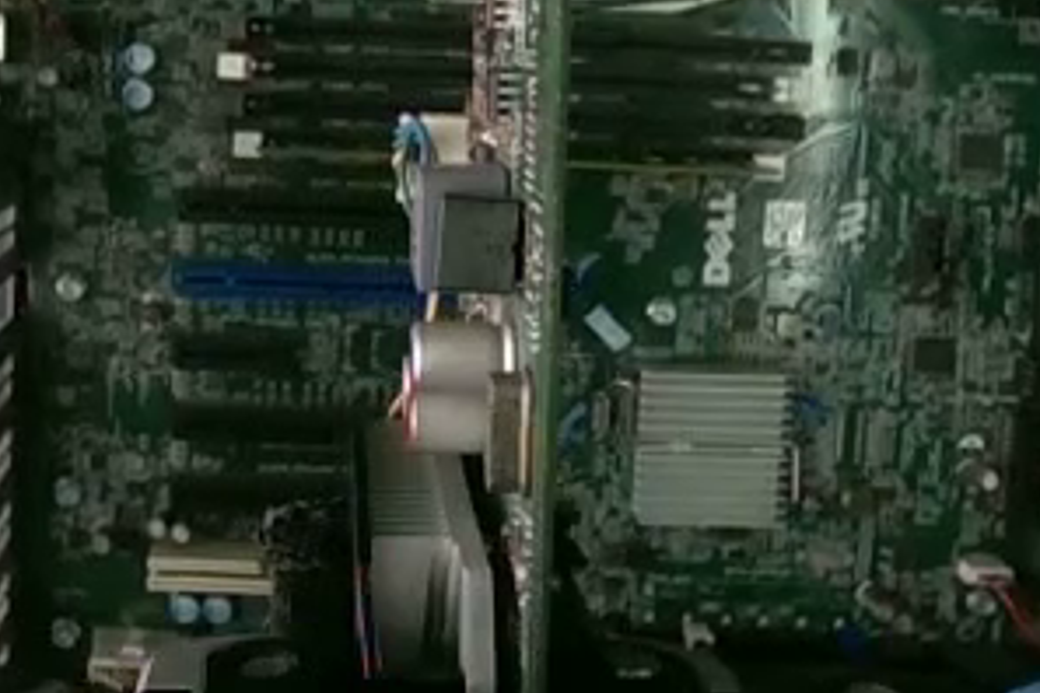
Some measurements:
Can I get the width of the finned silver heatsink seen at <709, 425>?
1.7in
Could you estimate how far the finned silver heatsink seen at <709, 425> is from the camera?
15.1in
